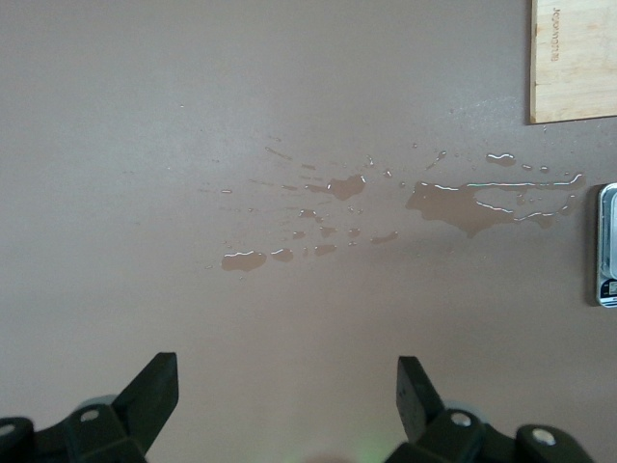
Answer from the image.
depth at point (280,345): 0.64 metres
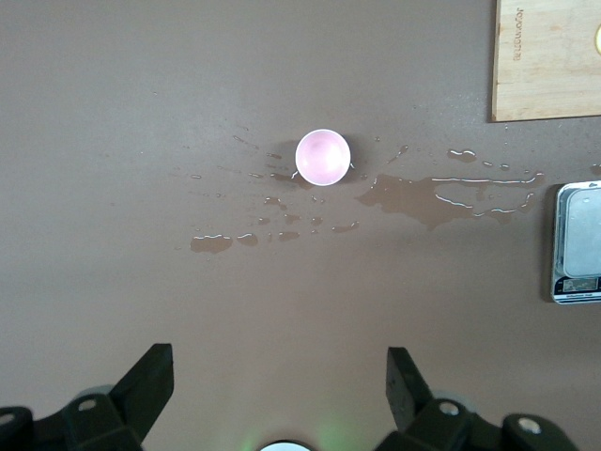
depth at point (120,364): 0.69 metres
